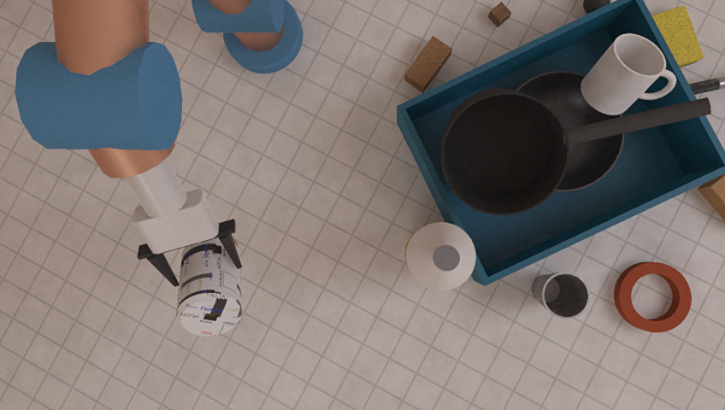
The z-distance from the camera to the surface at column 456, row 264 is 64.1 cm.
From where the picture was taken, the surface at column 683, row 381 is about 91.4 cm away.
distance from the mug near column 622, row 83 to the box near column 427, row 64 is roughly 30.2 cm
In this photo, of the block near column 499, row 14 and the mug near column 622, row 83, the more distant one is the block.
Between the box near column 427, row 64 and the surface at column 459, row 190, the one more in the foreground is the surface at column 459, row 190.
